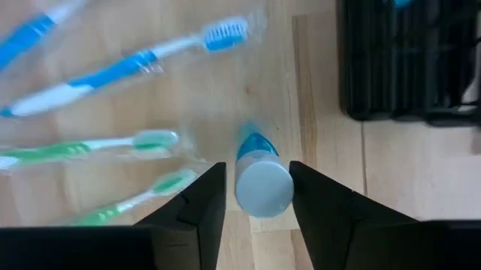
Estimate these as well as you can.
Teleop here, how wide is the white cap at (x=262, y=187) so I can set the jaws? 2.1 centimetres
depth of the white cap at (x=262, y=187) 8.8 centimetres
